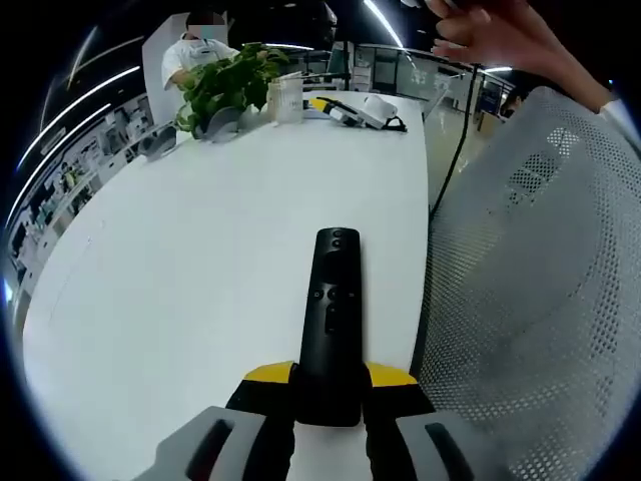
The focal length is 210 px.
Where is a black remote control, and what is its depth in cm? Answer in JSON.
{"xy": [328, 373], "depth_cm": 9.7}
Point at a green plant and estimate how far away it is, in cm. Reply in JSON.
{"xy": [203, 94], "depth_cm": 38.4}
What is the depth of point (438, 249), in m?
0.182
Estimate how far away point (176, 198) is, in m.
0.265
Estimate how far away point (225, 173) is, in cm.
30.0
